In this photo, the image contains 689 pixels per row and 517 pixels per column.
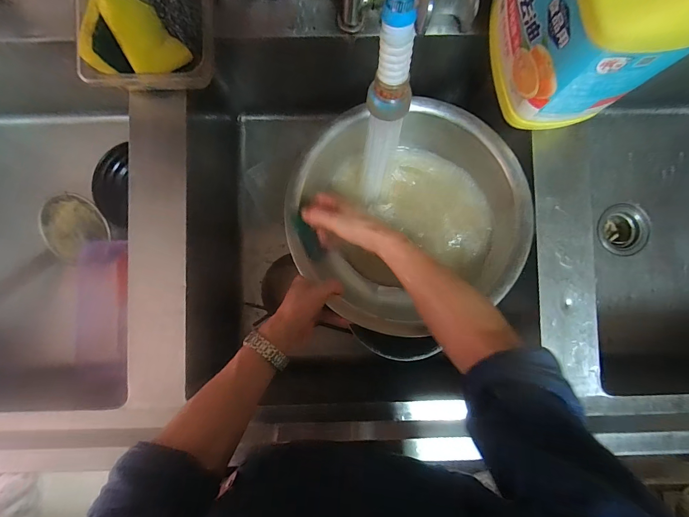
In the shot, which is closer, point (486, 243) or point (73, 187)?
point (486, 243)

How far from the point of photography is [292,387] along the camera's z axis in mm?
548

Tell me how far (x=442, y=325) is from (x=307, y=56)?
0.548 m

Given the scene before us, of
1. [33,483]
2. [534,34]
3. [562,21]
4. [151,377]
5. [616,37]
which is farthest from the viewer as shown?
[33,483]

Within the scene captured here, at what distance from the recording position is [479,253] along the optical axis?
1.766ft

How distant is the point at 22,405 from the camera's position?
75.4cm

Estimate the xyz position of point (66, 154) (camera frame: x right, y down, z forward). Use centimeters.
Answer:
(-60.3, -22.5, 76.3)

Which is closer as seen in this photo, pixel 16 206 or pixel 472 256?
pixel 472 256

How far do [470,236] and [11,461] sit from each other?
0.918 metres

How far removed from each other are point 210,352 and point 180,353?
0.097m

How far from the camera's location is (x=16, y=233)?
0.739 meters

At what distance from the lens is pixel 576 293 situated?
0.494m

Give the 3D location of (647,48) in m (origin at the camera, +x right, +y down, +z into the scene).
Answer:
(0.263, -0.182, 0.305)

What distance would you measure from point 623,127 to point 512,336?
667 mm

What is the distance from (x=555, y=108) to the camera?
41.9 cm

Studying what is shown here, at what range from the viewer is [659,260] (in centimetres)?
82.0

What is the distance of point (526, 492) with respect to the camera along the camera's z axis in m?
0.215

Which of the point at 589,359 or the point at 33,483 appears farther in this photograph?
the point at 33,483

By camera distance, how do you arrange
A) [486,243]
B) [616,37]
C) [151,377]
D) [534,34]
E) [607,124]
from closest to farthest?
1. [616,37]
2. [534,34]
3. [151,377]
4. [486,243]
5. [607,124]

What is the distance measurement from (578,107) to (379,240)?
0.279m

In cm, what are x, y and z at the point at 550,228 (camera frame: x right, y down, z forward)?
(29.3, -4.2, 50.0)

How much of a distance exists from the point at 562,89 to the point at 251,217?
21.63 inches

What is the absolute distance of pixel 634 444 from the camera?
47.0cm
